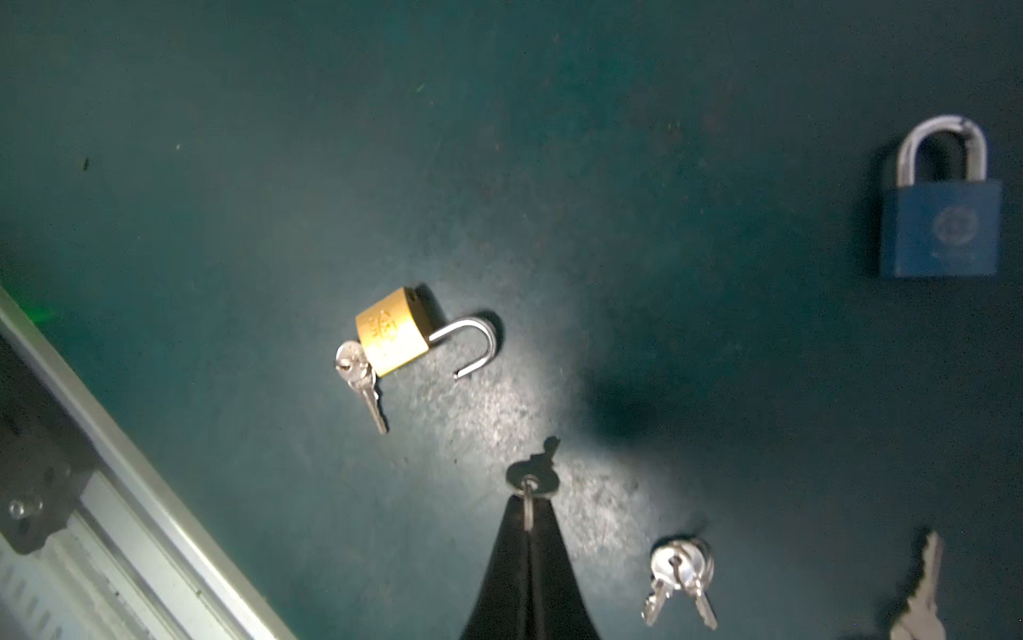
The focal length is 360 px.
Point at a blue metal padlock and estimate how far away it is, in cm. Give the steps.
Position in the image: (939, 218)
Endpoints: (938, 276), (945, 115)
Span in pixels = sqrt((945 - 938)**2 + (276 - 115)**2) = 161 px
Actual span ~ 4.3 cm
Distance from the camera = focal length * actual span / span in pixels = 360 * 4.3 / 161 = 9.6 cm
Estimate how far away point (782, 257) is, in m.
0.116
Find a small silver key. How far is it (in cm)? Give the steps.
Position in the image: (353, 367)
Endpoints: (342, 344), (386, 432)
Span in pixels = sqrt((386 - 342)**2 + (432 - 344)**2) = 98 px
Actual span ~ 3.9 cm
Distance from the camera = focal length * actual span / span in pixels = 360 * 3.9 / 98 = 14.3 cm
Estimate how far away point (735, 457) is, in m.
0.123
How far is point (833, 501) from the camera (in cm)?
11.7
